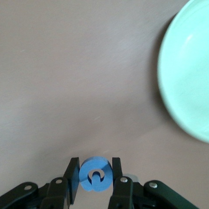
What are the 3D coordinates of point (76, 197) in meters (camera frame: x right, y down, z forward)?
(-0.040, 0.136, 0.243)

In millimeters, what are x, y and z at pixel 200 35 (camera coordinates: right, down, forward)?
(126, -91, 218)

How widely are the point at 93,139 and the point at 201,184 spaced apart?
0.587 feet

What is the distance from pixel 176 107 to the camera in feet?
0.707

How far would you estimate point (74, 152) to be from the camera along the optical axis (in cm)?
23.4

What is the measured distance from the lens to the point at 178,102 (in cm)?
22.1

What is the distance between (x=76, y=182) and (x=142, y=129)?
124 mm

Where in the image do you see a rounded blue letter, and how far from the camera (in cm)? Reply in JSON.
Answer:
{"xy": [95, 175], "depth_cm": 14.8}

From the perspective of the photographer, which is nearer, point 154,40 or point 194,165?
point 154,40

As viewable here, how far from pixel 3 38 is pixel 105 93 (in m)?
0.146

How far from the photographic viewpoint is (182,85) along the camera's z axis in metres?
0.224

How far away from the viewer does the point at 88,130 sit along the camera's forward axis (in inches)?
9.10

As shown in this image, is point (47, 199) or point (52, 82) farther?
point (52, 82)

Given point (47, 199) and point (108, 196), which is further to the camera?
point (108, 196)

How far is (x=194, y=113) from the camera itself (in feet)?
0.743

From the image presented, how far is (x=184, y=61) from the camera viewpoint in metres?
0.221

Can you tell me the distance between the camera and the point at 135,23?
21.6cm

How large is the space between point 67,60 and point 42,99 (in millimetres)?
61
